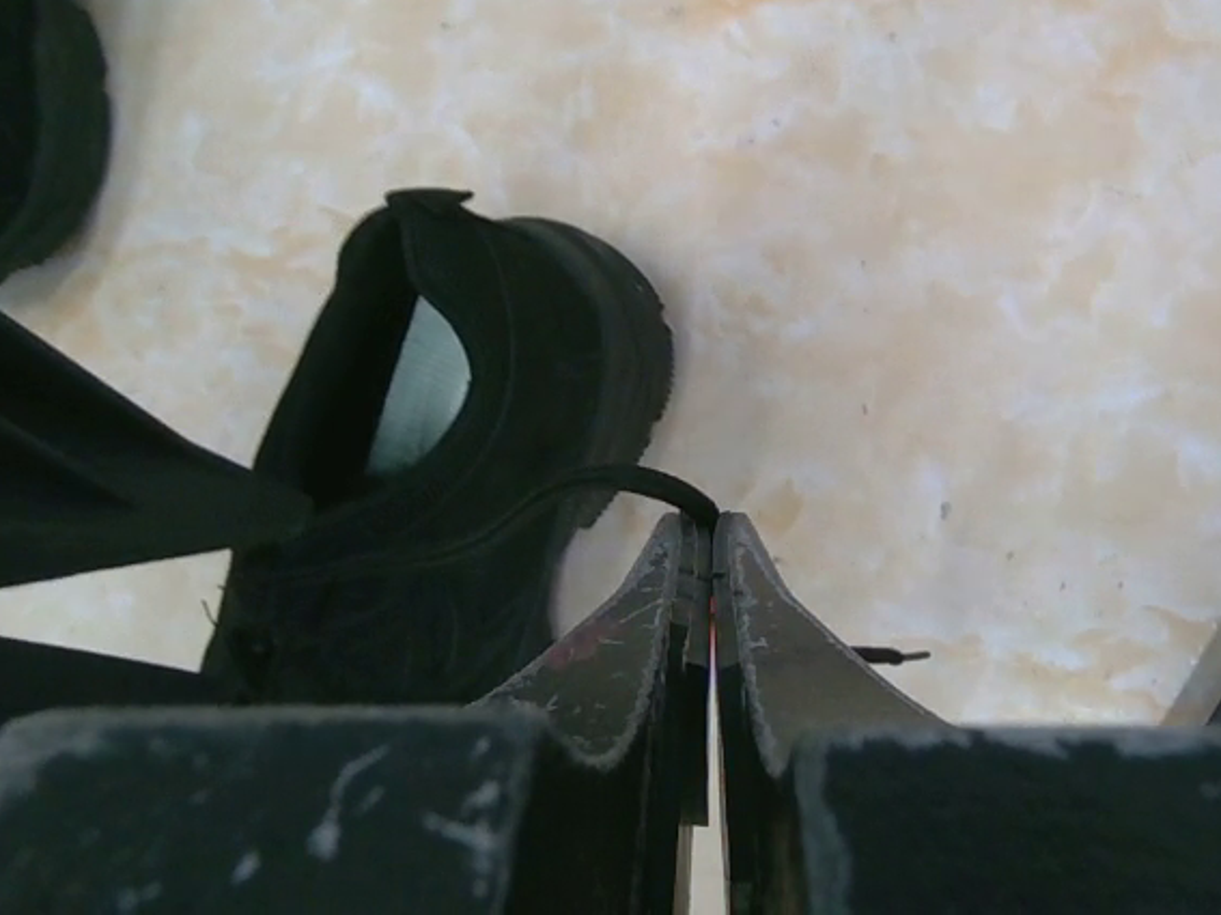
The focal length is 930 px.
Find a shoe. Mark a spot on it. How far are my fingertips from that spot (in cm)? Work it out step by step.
Where the fingertips would meet: pixel (709, 533), depth: about 14.9 cm
Shoe: pixel (476, 386), depth: about 25.7 cm
Ahead = object depth - fingertip depth = 25.7 - 14.9 = 10.8 cm
Right of the fingertips: about -6.7 cm
Down from the fingertips: about -2.5 cm
Distance = sqrt(ahead^2 + right^2 + down^2) = sqrt(10.8^2 + (-6.7)^2 + (-2.5)^2) = 13.0 cm
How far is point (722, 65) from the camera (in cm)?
36.5
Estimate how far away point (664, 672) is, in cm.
8.7
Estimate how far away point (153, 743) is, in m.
0.03
